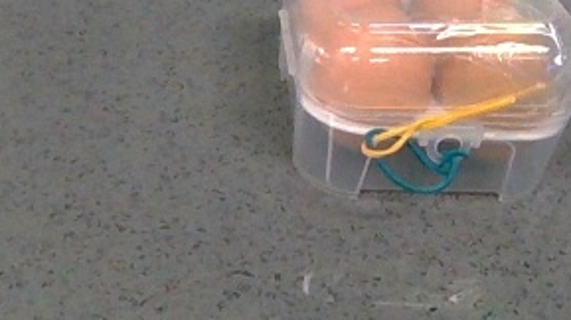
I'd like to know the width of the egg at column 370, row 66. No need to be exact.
4cm.

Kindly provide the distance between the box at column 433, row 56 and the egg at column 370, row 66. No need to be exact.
2cm.

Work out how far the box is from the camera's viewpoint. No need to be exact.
26cm.

